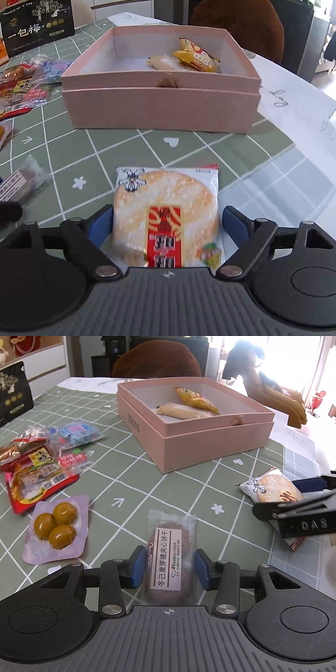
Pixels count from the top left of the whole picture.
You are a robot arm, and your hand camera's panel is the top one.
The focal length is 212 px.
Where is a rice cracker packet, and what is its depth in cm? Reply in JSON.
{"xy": [166, 216], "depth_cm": 12.4}
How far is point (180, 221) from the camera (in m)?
0.123
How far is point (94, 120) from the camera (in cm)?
21.3
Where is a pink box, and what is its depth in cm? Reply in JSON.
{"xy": [160, 109], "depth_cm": 20.1}
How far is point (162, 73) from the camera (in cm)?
17.5
